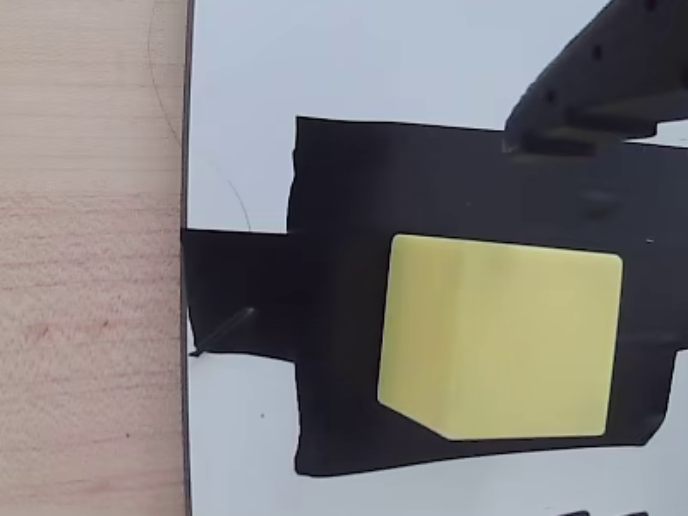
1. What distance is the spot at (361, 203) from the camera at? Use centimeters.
The distance from the camera to the spot at (361, 203) is 19.1 cm.
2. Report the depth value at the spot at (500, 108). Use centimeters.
The distance from the camera to the spot at (500, 108) is 20.2 cm.
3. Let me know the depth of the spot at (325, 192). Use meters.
The spot at (325, 192) is at a depth of 0.188 m.
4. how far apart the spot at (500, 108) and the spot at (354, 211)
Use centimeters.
distance from the spot at (500, 108) to the spot at (354, 211) is roughly 5.8 cm
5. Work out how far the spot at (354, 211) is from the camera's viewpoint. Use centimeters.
From the lens, the spot at (354, 211) is about 19.0 cm away.
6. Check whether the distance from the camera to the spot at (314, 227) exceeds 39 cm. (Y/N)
N.
